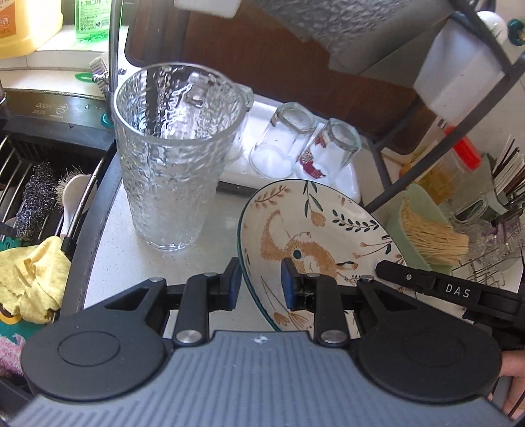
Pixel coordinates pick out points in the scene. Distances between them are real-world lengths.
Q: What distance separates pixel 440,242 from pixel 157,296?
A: The distance from pixel 440,242 to pixel 157,296 is 36 centimetres.
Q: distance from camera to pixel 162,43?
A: The distance from the camera to pixel 162,43 comes out to 13 centimetres.
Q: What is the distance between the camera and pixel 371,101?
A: Seen from the camera, pixel 371,101 lies at a depth of 27 centimetres.
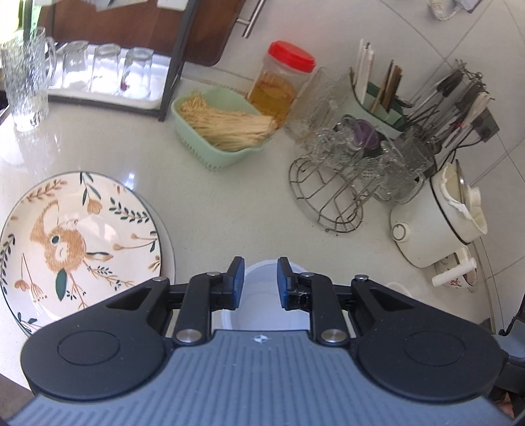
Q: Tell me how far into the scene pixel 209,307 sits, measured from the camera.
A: Measured from the camera, pixel 209,307 is 8 centimetres away.
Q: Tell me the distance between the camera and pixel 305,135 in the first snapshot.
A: The range from the camera to pixel 305,135 in the first snapshot is 26 centimetres.
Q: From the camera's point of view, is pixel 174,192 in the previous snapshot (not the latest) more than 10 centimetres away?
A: yes
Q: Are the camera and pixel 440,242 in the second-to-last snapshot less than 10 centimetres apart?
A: no
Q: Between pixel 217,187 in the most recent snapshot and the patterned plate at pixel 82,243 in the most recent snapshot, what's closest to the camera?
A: Of the two, pixel 217,187 in the most recent snapshot and the patterned plate at pixel 82,243 in the most recent snapshot, the one nearest the camera is the patterned plate at pixel 82,243 in the most recent snapshot.
